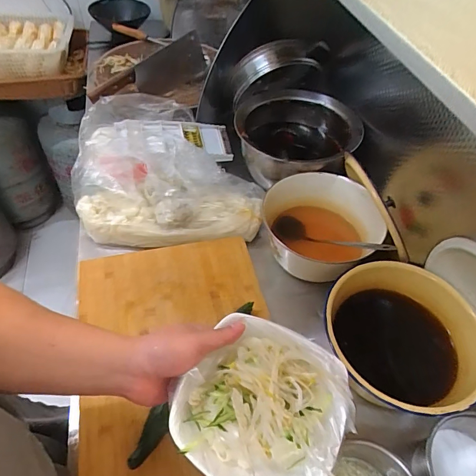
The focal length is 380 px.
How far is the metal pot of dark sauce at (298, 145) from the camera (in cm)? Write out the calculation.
Edge pixels: (234, 127), (363, 127)
Actual size ≈ 28.4 cm
Apparent size = 363 − 234 = 129 px
Depth = focal length × actual size / apparent size = 380 × 28.4 / 129 = 83.7 cm
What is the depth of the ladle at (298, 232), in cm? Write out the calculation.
Edge pixels: (273, 231), (394, 245)
Actual size ≈ 22.5 cm
Apparent size = √((394 − 273)² + (245 − 231)²) = 122 px
Depth = focal length × actual size / apparent size = 380 × 22.5 / 122 = 70.1 cm
